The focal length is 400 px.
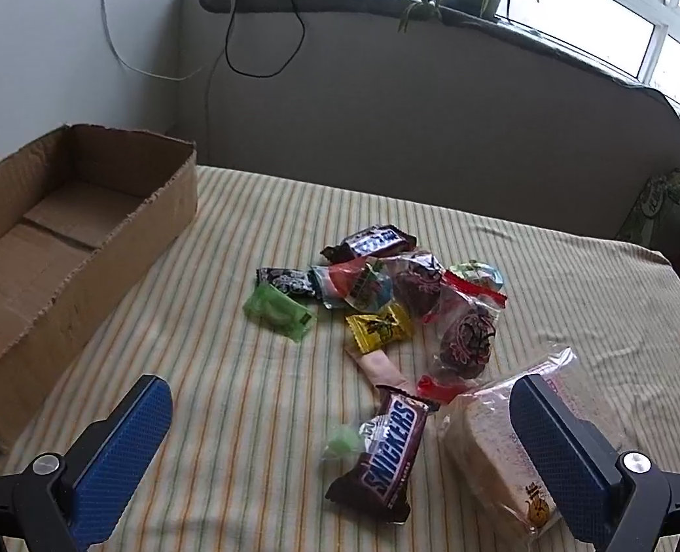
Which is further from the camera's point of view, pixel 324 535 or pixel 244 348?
pixel 244 348

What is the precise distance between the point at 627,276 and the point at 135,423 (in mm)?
489

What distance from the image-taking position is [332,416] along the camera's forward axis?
218 millimetres

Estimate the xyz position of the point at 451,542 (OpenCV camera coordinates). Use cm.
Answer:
(5.7, 13.8, 16.9)

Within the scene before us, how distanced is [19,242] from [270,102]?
1.816 feet

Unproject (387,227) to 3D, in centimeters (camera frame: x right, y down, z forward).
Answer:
(4.2, -4.2, 34.8)

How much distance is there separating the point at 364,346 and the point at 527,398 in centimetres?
16.4

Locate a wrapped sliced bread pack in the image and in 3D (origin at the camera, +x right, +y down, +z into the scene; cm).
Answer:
[493,441], at (7.6, 8.3, 17.8)

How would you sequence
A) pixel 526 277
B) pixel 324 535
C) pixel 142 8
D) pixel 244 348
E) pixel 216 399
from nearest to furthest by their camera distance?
pixel 324 535 → pixel 216 399 → pixel 244 348 → pixel 526 277 → pixel 142 8

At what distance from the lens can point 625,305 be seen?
0.347 metres

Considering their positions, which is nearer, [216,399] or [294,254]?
[216,399]

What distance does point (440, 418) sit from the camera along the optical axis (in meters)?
0.227

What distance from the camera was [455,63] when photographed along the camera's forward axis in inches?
25.08

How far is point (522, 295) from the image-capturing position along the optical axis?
33.0cm

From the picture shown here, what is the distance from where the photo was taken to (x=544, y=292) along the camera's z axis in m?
0.338

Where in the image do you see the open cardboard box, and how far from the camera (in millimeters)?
[22, 271], 240 millimeters

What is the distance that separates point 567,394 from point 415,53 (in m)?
0.632

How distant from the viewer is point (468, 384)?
0.801ft

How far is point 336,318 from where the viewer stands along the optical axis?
27.7cm
